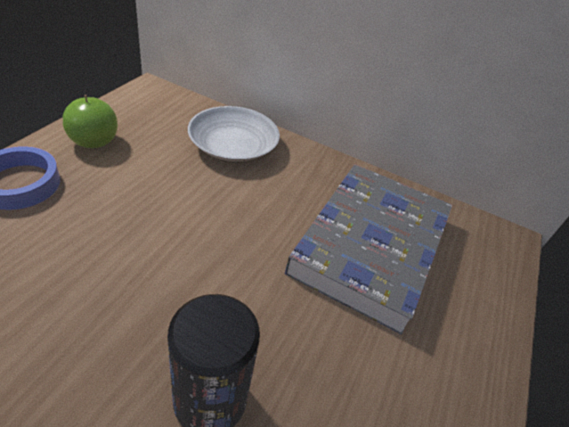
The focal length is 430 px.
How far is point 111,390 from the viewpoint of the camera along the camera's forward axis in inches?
15.17

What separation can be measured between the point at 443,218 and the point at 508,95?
6.67 inches

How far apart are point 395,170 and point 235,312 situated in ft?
1.424

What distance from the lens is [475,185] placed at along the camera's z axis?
630mm

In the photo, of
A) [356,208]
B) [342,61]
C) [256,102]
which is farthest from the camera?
[256,102]

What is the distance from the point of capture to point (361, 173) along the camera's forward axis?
0.616 meters

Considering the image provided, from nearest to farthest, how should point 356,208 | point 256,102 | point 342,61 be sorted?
point 356,208
point 342,61
point 256,102

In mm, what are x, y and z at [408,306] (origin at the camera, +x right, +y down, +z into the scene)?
(131, 98, 463)

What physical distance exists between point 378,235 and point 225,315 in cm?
27.0

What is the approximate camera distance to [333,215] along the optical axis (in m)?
0.546

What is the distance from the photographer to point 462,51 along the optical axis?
0.535 metres

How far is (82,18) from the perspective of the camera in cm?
239.0

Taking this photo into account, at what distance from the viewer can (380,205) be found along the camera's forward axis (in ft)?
1.879

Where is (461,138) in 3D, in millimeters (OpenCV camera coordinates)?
(242, -102, 599)

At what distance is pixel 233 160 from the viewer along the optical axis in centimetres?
61.0

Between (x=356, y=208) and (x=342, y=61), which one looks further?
(x=342, y=61)

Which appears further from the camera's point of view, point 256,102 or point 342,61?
point 256,102

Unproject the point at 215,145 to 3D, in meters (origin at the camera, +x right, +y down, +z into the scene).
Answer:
(-0.106, -0.103, 0.658)

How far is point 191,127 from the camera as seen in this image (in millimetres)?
650

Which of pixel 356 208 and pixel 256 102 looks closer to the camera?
pixel 356 208

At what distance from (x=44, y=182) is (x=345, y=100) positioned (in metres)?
0.425

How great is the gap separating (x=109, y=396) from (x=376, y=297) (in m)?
0.276

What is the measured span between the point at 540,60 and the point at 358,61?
21.8 centimetres
